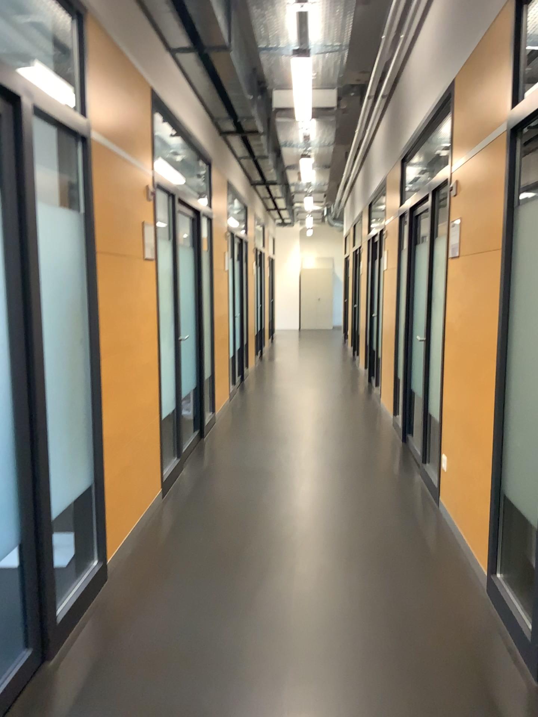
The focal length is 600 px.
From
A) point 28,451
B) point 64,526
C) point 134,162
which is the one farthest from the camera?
point 134,162

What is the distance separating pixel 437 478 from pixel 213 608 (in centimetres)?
182

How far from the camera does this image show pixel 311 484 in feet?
14.0

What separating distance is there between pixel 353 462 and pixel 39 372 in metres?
3.12

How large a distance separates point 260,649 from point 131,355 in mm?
1718

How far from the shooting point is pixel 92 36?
105 inches

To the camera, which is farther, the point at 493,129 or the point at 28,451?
the point at 493,129

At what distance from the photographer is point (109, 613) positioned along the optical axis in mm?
2627

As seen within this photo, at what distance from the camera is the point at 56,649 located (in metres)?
2.29

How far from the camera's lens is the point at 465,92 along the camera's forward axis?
10.3ft

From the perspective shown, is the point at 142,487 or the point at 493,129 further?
the point at 142,487

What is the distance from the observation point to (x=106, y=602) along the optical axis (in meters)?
2.71

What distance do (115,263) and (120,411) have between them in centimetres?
78

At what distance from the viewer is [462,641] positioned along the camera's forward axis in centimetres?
239

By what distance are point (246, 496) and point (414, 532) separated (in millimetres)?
1165

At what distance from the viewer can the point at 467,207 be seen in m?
3.05

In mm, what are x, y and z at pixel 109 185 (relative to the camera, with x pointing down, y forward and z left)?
(-844, 2943, 791)

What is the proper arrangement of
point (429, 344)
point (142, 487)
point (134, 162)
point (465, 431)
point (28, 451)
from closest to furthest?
1. point (28, 451)
2. point (465, 431)
3. point (134, 162)
4. point (142, 487)
5. point (429, 344)

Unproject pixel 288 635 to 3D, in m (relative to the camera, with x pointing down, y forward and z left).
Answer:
(1.14, 2.43, -0.08)

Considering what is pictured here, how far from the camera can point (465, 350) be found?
10.2ft

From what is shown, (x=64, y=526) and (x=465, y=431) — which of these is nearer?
(x=64, y=526)

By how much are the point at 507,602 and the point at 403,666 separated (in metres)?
0.58

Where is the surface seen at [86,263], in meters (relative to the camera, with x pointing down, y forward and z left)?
(-0.42, 2.70, 0.83)
